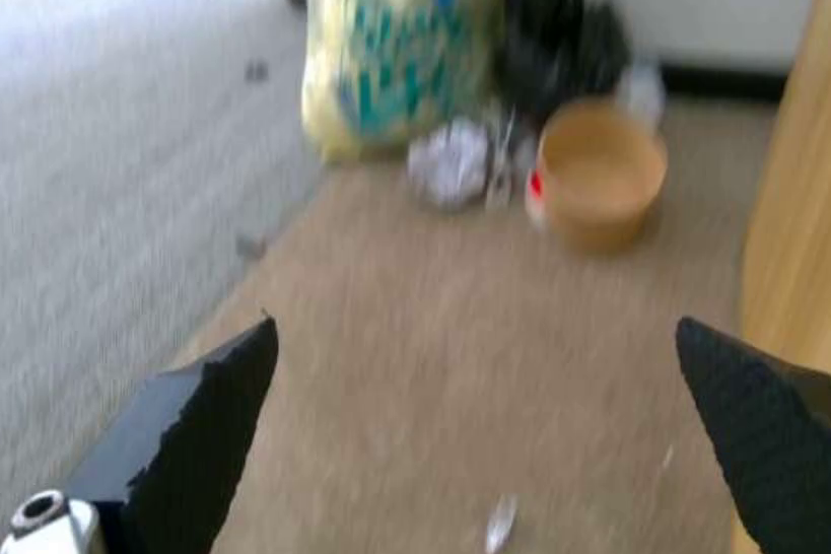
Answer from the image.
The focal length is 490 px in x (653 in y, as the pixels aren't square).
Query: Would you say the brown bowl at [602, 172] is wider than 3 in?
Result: yes
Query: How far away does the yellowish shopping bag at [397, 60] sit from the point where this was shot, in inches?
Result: 26 in
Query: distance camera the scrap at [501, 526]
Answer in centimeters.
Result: 38 cm
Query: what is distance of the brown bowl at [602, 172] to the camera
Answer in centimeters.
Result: 59 cm
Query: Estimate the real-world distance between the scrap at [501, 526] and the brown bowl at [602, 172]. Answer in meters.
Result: 0.36 m
